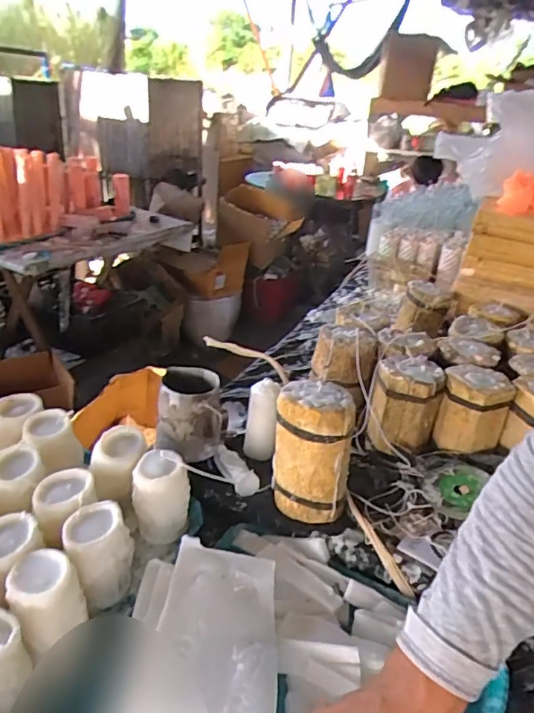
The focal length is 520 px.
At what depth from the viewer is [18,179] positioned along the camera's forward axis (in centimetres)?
156.9

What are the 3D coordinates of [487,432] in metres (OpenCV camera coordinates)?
(0.304, 0.104, 0.721)

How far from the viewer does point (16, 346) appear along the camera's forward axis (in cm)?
220.2

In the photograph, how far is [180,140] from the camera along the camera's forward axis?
2648 mm

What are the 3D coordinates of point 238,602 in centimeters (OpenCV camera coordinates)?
(-2.9, 25.1, 53.5)

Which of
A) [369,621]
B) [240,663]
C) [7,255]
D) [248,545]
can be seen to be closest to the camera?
[240,663]

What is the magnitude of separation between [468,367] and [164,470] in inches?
17.56

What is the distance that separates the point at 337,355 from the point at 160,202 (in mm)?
1767

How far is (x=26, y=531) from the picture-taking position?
21.42 inches

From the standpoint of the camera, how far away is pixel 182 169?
8.650 ft

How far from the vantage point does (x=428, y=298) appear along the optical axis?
991 millimetres

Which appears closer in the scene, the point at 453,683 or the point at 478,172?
the point at 453,683

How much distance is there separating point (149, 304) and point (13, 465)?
160.1cm

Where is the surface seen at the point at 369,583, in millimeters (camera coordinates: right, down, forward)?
(120, 266, 612)

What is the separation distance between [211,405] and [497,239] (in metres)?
0.681

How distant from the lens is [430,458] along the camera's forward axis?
712 mm

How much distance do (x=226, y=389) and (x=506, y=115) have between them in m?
0.789

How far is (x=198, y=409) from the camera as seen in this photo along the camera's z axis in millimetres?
683

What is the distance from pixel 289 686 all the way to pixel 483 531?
277mm

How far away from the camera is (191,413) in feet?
2.247

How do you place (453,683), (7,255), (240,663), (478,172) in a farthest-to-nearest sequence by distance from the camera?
(7,255)
(478,172)
(240,663)
(453,683)

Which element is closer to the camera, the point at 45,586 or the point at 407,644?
the point at 407,644
